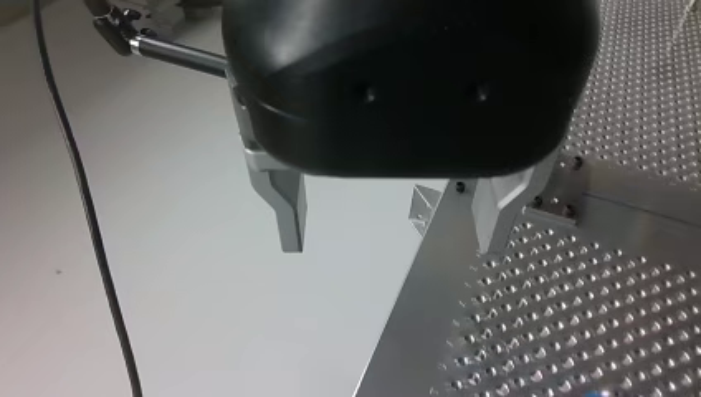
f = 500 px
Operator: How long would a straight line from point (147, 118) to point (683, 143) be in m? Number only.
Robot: 1.46
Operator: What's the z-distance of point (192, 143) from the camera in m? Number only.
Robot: 1.50
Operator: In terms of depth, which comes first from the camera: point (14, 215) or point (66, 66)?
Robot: point (14, 215)
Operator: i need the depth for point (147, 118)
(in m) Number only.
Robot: 1.59
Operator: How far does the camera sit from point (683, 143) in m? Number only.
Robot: 0.57
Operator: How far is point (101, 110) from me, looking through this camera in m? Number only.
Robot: 1.60
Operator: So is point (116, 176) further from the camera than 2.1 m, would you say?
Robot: no
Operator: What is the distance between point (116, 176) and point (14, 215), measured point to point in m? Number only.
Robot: 0.27
